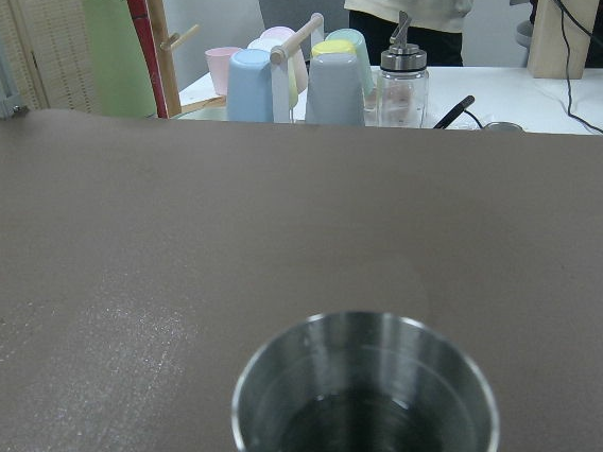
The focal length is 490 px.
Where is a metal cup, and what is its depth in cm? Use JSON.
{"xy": [351, 388], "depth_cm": 11.5}
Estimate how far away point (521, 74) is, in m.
1.059
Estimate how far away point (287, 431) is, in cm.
11.0
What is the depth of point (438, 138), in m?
0.496
